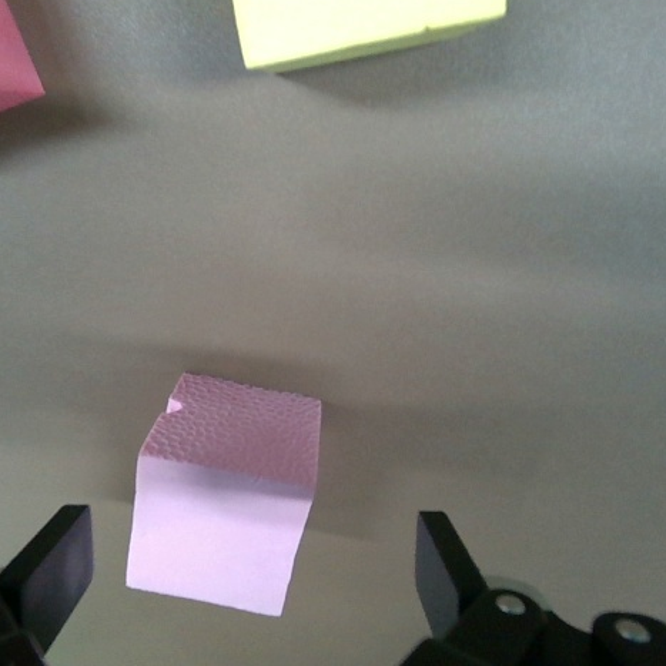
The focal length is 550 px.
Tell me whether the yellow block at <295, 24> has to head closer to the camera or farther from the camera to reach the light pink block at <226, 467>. Farther.
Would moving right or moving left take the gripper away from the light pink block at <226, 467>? Right.
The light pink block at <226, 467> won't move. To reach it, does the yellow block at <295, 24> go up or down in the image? Down.
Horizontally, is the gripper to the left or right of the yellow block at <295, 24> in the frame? Left.
